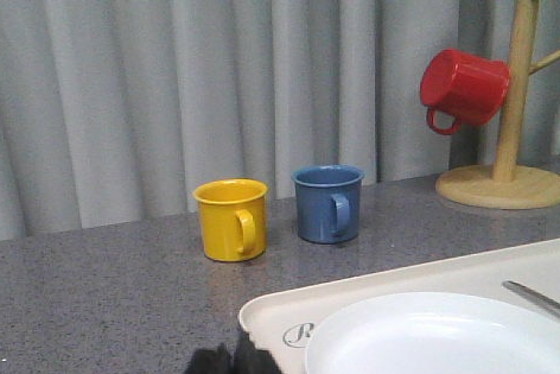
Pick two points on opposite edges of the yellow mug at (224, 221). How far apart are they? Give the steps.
True size ≈ 7.0 cm
Opposite edges: (200, 225), (266, 215)
Size in the image = √((266 - 200)² + (225 - 215)²) = 67 px
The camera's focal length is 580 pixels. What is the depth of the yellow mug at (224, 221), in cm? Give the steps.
Distance = focal length · true size / size in the image = 580 · 7.0 / 67 = 60.6 cm
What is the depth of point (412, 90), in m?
0.797
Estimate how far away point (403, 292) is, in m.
0.477
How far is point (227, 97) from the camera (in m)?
0.737
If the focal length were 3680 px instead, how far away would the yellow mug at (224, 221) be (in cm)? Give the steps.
Distance = focal length · true size / size in the image = 3680 · 7.0 / 67 = 384.5 cm
